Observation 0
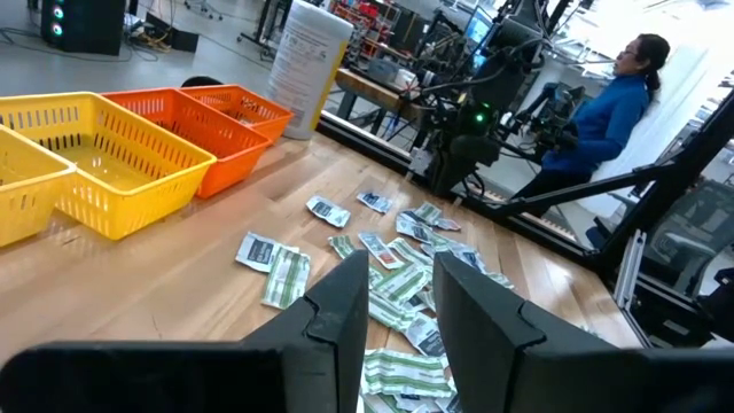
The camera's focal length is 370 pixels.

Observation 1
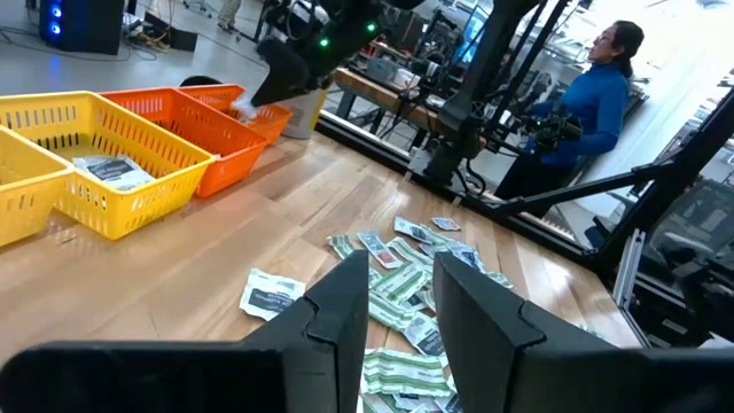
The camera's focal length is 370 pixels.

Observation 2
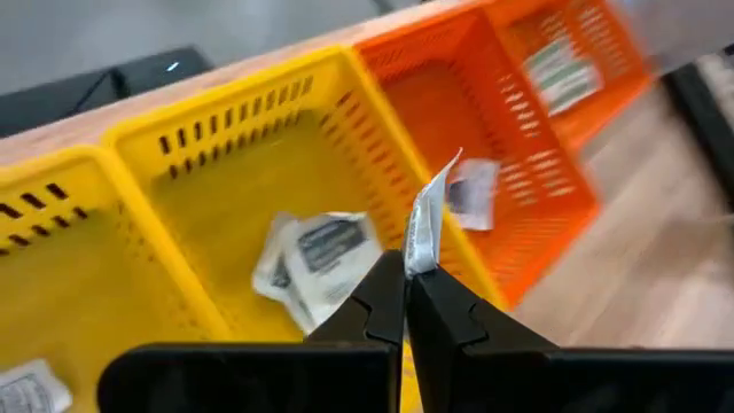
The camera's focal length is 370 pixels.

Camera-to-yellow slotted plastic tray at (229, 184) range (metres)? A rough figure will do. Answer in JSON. {"value_m": 0.2}
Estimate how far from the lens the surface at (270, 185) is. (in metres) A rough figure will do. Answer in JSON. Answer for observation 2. {"value_m": 0.2}
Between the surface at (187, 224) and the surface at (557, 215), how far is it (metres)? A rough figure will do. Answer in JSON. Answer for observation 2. {"value_m": 0.2}
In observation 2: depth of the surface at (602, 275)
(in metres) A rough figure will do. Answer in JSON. {"value_m": 0.3}
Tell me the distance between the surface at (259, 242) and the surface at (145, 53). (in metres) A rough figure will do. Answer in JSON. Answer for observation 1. {"value_m": 4.2}
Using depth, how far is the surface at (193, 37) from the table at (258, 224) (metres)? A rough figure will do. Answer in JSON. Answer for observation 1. {"value_m": 4.9}
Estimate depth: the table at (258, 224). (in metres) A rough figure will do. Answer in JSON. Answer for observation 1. {"value_m": 0.4}
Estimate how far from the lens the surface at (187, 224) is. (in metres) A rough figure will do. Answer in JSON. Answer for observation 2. {"value_m": 0.2}
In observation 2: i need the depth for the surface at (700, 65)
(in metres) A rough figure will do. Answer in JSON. {"value_m": 0.4}
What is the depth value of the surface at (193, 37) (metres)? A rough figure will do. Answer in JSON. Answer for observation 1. {"value_m": 4.3}
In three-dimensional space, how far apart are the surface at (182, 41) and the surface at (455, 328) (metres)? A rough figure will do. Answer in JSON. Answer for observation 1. {"value_m": 5.1}
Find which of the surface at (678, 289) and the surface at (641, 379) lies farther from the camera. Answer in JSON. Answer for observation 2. {"value": "surface at (678, 289)"}
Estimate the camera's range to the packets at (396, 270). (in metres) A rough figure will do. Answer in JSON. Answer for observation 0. {"value_m": 0.4}
